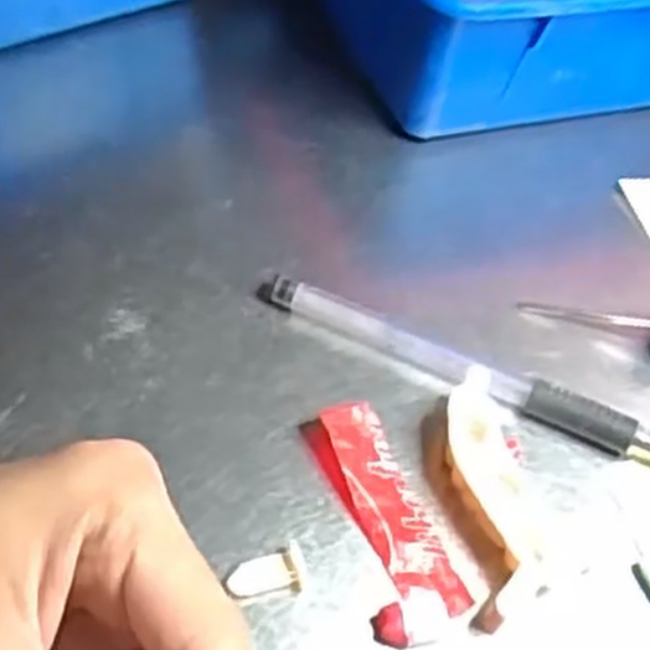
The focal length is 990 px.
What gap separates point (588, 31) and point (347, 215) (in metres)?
0.101

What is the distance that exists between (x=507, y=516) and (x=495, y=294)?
9.1 centimetres

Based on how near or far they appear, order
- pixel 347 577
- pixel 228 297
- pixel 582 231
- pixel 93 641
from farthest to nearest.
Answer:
1. pixel 582 231
2. pixel 228 297
3. pixel 347 577
4. pixel 93 641

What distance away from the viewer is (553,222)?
35.9 centimetres

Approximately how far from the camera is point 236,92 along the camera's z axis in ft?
1.274

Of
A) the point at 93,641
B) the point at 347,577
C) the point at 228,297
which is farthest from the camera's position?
the point at 228,297

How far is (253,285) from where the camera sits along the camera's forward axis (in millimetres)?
316

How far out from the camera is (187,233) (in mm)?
331

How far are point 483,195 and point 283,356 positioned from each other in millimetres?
107

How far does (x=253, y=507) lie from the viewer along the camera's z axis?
268 millimetres

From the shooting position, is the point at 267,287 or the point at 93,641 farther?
the point at 267,287

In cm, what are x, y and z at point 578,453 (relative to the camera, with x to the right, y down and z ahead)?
(7.1, 3.6, 29.3)

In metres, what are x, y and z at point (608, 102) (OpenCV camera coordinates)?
(0.105, -0.084, 0.385)

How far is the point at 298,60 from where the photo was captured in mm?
400

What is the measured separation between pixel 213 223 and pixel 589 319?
0.125 m

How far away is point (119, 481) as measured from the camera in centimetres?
19.4

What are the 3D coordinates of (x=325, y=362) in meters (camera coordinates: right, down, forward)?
(0.000, 0.011, 0.302)

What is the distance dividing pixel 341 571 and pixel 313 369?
2.54 inches

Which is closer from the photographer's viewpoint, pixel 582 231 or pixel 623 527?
pixel 623 527

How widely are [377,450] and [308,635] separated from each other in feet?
0.180

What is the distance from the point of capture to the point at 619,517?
11.03 inches

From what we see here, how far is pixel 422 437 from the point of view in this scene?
0.289 meters

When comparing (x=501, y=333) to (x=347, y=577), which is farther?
(x=501, y=333)
